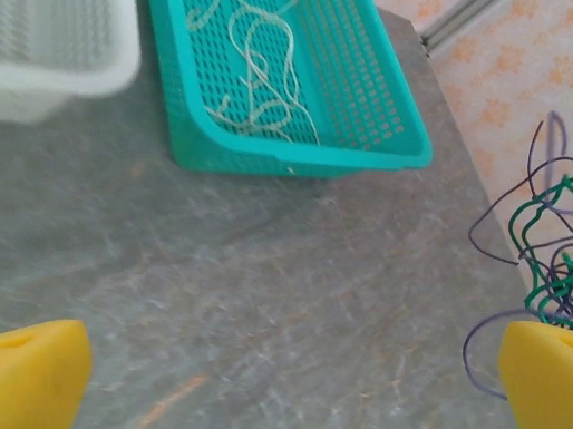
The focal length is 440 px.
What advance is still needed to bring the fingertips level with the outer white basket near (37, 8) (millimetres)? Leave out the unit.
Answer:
307
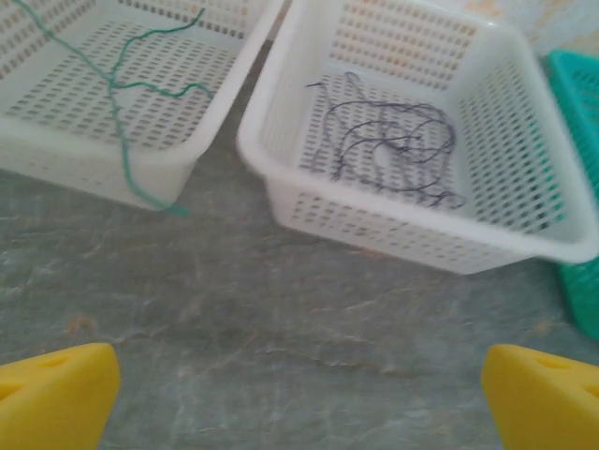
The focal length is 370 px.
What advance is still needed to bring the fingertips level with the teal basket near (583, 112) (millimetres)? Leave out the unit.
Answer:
294
